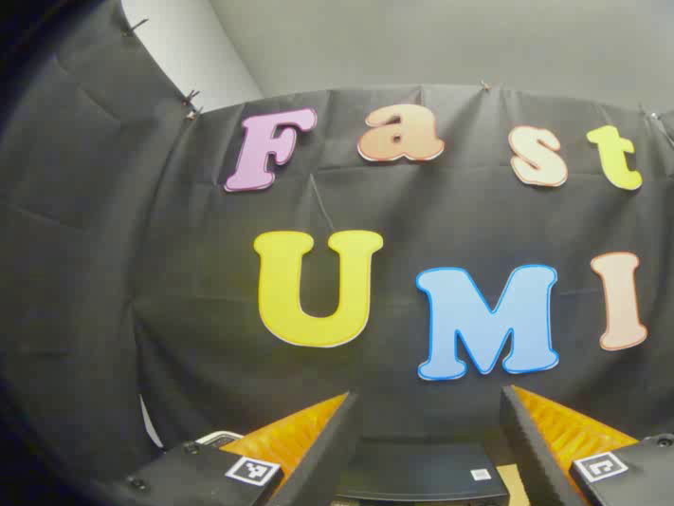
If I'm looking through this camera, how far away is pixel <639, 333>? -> 495 millimeters.
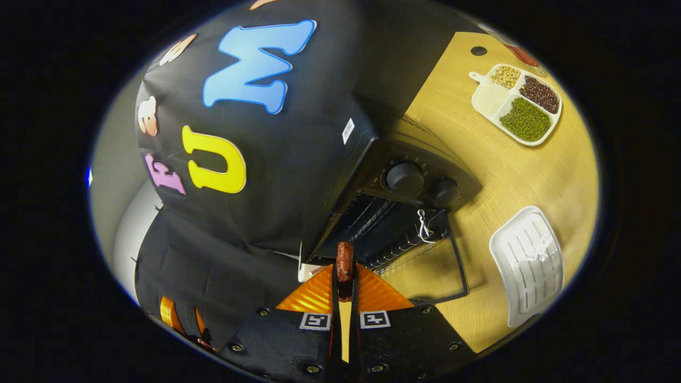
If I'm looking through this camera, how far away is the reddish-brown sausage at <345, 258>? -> 126 millimeters.
